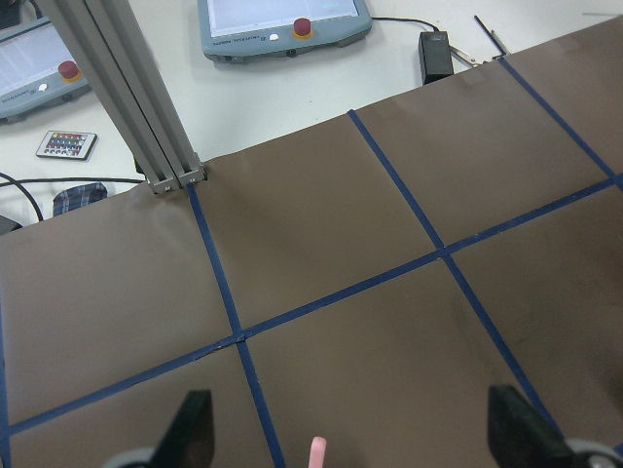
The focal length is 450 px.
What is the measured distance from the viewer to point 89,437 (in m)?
0.430

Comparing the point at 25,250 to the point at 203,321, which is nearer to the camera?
the point at 203,321

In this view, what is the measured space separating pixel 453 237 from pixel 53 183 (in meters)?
0.575

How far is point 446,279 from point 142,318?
12.99 inches

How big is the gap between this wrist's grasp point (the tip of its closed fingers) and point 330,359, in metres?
0.302

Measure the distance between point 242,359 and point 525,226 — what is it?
0.345 metres

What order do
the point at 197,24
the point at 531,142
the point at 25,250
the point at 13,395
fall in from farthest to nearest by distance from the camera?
the point at 197,24, the point at 531,142, the point at 25,250, the point at 13,395

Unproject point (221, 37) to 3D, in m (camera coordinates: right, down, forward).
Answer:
(-0.155, -0.331, 0.763)

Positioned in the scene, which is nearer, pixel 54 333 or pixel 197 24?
pixel 54 333

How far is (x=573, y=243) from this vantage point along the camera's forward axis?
0.502 m

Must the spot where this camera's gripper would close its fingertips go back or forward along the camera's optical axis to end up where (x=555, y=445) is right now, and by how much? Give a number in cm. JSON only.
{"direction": "back", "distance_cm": 5.0}

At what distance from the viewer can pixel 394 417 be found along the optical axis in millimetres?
424

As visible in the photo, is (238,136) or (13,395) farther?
(238,136)

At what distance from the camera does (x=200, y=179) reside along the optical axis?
565 mm

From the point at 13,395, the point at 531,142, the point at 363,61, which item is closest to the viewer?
the point at 13,395

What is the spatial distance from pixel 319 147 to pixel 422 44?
310 millimetres

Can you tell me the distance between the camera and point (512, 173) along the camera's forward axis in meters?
0.553

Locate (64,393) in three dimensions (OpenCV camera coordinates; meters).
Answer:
(-0.249, 0.159, 0.452)

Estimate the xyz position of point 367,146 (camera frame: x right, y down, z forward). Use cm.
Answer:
(7.0, -11.3, 58.5)

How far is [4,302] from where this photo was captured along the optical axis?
506 mm

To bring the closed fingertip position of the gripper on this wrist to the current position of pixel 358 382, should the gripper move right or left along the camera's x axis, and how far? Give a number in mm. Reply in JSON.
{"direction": "right", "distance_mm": 32}

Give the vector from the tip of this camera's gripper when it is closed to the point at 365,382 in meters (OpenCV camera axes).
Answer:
(0.039, 0.087, 0.281)

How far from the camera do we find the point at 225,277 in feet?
1.659

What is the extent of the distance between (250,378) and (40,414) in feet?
0.688

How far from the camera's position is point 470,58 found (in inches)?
30.01

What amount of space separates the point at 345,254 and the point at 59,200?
0.425m

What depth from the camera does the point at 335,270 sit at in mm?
502
